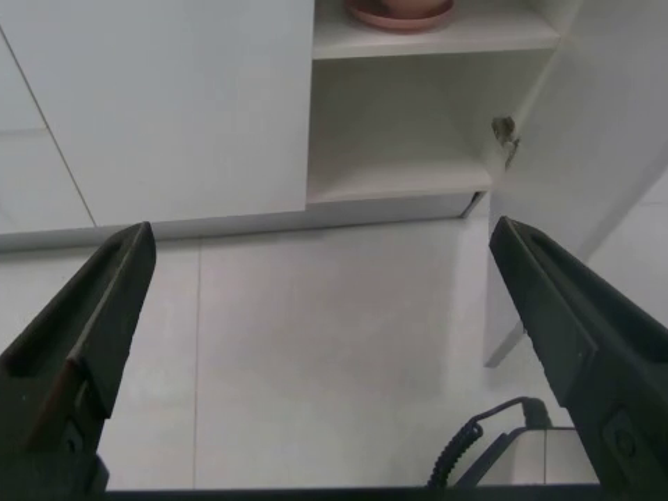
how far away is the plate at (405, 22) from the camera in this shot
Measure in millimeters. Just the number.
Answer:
658
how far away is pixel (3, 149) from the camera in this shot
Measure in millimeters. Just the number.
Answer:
614
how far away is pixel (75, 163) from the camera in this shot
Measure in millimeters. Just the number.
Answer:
658
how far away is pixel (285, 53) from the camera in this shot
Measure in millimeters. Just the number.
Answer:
602
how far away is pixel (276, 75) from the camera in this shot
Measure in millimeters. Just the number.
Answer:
622
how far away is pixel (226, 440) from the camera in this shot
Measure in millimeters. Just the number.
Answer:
668
